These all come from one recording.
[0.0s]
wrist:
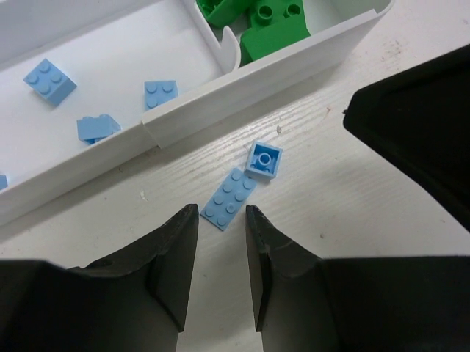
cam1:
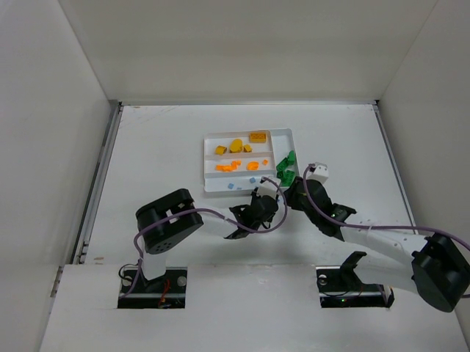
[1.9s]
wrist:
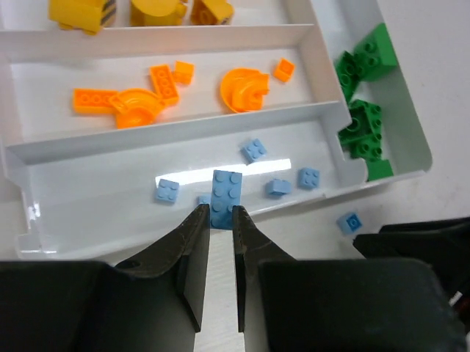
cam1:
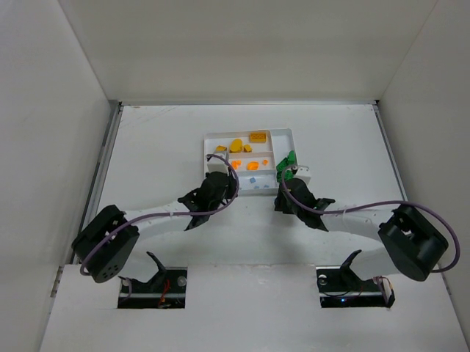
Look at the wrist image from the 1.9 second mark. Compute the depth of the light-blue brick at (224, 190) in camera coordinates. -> roughly 0.154 m
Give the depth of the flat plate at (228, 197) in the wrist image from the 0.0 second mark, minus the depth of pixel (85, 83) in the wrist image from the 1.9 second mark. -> -0.072 m
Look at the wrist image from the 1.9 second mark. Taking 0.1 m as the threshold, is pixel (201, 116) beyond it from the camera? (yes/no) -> yes
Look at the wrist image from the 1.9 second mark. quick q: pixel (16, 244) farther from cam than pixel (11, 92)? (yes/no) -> no
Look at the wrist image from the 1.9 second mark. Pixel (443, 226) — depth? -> roughly 0.233 m
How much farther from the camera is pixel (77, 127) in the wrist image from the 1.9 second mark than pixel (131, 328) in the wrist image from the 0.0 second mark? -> 0.156 m
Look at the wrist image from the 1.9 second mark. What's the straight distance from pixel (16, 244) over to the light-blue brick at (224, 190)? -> roughly 0.125 m
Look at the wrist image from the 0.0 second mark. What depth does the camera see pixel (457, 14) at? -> roughly 0.185 m
